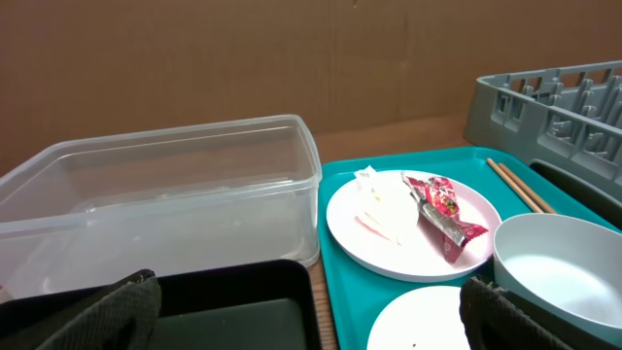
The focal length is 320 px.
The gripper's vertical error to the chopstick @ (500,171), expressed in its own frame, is 11.8 cm down.
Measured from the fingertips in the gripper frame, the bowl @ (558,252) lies 23.5 cm right, 12.4 cm down and 16.5 cm forward.
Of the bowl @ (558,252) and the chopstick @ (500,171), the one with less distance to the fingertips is the bowl.
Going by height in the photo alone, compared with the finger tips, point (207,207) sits higher.
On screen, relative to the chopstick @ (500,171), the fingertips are lower.
